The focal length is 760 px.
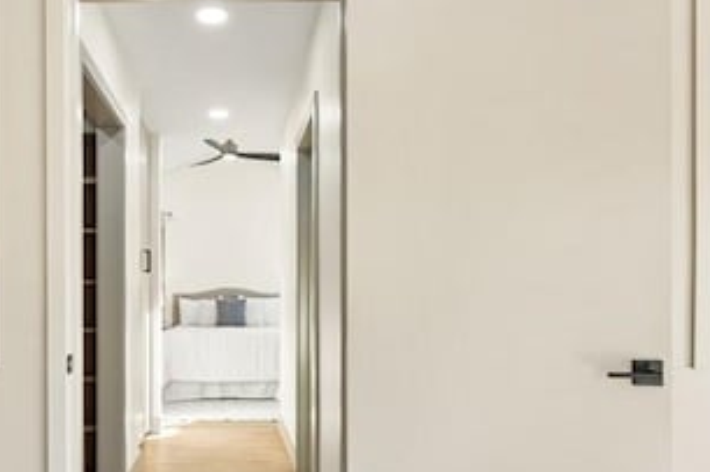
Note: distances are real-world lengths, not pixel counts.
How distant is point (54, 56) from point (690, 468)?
2.21 meters

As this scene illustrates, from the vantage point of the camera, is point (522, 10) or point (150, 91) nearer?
point (522, 10)

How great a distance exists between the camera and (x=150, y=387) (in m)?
5.70

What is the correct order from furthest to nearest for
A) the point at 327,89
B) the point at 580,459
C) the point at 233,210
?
the point at 233,210
the point at 327,89
the point at 580,459

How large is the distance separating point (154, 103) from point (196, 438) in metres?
2.49

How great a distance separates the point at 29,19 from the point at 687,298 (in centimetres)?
209

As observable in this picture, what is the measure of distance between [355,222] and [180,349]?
5519 mm

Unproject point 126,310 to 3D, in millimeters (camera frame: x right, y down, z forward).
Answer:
(-1278, 414, 4113)

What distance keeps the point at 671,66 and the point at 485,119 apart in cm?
50

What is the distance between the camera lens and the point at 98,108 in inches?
144

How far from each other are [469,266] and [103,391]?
2575 mm

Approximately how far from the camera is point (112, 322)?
4030mm

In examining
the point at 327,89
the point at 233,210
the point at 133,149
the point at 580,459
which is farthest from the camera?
the point at 233,210

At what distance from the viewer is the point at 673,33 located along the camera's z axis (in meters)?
2.46

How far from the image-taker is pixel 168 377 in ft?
23.8

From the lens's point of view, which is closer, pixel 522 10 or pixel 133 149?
pixel 522 10

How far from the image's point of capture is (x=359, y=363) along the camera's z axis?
2.16 metres

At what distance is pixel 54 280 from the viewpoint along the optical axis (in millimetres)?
2117

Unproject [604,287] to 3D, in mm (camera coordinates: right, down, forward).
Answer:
(634, 141, 2116)

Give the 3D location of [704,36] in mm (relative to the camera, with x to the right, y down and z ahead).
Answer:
(984, -566, 2469)

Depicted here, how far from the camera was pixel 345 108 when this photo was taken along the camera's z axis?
2.23 metres

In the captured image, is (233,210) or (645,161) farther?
(233,210)

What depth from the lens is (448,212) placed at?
2.16 m
